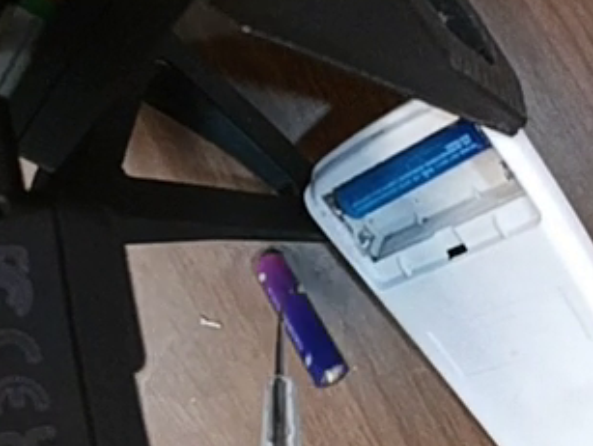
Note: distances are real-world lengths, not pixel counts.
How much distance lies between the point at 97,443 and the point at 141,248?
141 millimetres

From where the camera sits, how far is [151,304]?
19.8 centimetres

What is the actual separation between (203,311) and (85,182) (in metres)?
0.082

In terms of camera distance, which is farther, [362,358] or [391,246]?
[362,358]

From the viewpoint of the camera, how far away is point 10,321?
0.192 ft

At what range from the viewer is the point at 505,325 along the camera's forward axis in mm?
153

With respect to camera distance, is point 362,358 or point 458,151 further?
point 362,358

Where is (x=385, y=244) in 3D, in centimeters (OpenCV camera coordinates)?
(2.2, 0.5, 16.1)

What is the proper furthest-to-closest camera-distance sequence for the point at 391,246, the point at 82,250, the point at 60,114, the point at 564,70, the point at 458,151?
the point at 564,70, the point at 391,246, the point at 458,151, the point at 60,114, the point at 82,250

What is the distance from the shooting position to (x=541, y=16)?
191 mm

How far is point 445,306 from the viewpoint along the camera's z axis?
0.517 ft

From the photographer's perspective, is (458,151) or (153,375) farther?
(153,375)

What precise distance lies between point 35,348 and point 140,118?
14.2cm

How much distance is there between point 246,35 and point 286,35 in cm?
10.9

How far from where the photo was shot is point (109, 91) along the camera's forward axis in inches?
3.65

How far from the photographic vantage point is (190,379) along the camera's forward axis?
201 mm

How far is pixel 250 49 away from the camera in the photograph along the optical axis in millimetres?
190

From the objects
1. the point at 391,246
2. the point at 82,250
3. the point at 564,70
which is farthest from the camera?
the point at 564,70

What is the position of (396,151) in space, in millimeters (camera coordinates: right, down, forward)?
(22, -16, 144)

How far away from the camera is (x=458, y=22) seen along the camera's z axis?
0.124 m

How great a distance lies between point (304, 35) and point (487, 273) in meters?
0.083

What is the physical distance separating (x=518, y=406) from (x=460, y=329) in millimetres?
30

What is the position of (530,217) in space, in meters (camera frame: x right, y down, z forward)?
(0.051, -0.001, 0.137)
